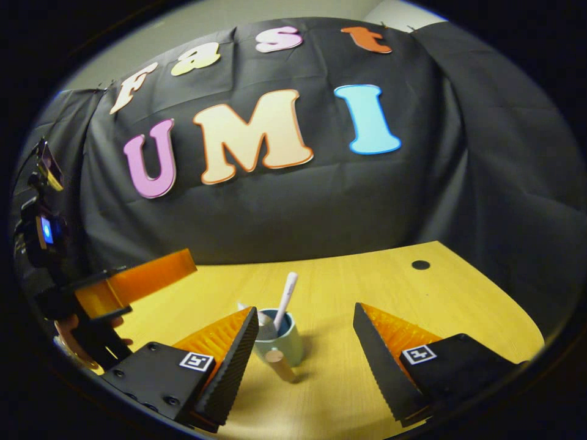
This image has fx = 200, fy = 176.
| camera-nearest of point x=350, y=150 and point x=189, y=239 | point x=350, y=150 |
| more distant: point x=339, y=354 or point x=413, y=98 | point x=413, y=98 |
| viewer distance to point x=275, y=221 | 58.8cm |
